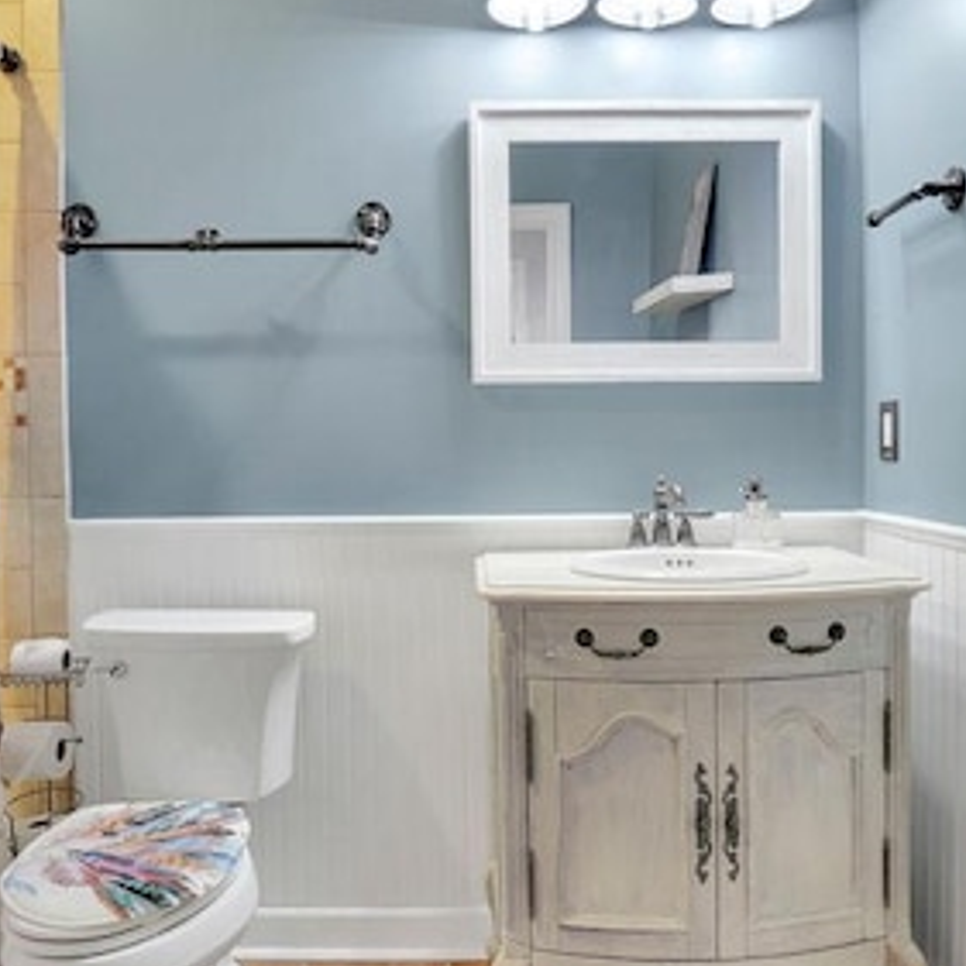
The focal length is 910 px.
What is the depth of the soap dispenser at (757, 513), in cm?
188.5
